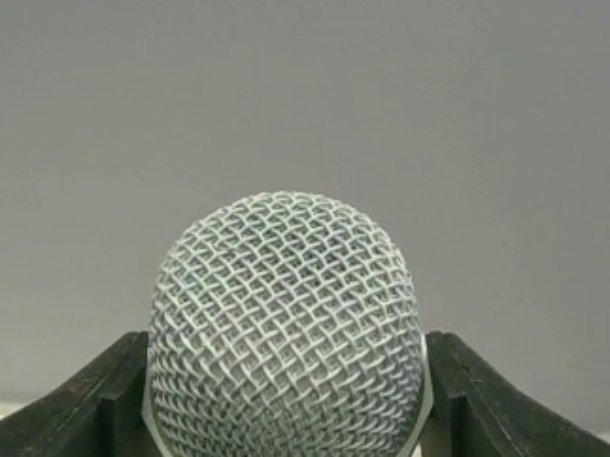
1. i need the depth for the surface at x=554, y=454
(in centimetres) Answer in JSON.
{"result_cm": 8.2}
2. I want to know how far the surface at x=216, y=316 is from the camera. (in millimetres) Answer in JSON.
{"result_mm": 119}
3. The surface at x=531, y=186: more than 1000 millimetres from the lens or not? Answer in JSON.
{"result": false}
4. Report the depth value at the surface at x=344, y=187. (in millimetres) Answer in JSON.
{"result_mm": 582}
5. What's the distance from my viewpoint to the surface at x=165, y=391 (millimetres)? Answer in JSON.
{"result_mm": 121}
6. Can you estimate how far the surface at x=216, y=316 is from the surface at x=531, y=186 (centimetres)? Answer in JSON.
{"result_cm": 52.2}
